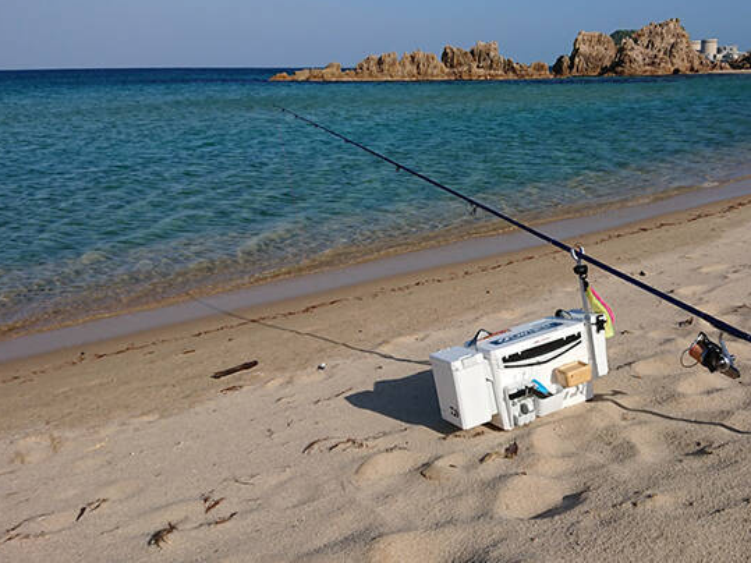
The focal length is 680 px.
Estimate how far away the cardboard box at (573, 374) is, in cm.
373.6
